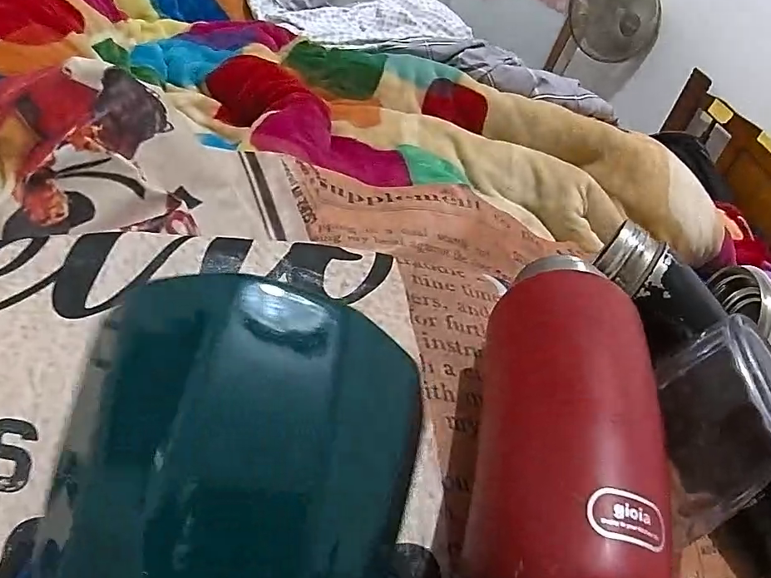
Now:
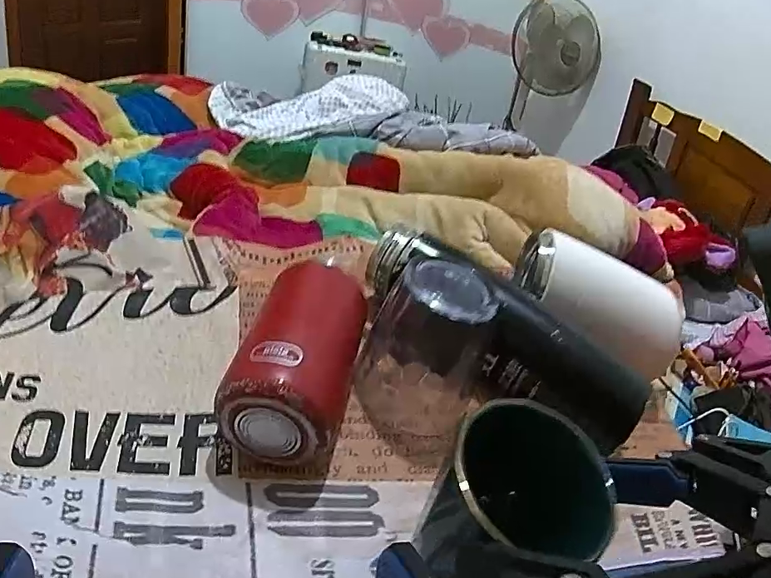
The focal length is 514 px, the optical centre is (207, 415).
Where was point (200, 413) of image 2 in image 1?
hidden
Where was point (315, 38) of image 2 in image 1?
out of view
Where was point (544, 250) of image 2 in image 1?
[768, 302]
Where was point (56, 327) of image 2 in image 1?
[64, 305]
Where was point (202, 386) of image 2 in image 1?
hidden
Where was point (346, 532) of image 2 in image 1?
out of view
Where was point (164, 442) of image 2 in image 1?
out of view
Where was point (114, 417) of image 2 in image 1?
hidden
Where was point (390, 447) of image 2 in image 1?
out of view
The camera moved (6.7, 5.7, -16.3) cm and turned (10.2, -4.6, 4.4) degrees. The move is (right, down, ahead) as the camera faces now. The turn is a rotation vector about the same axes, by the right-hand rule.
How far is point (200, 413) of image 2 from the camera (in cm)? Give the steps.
Match in image 1: hidden, so can't triangulate
Depth ~ 28.7 cm
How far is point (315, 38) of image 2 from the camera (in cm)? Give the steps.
Match in image 1: out of view, so can't triangulate
Depth ~ 145.8 cm
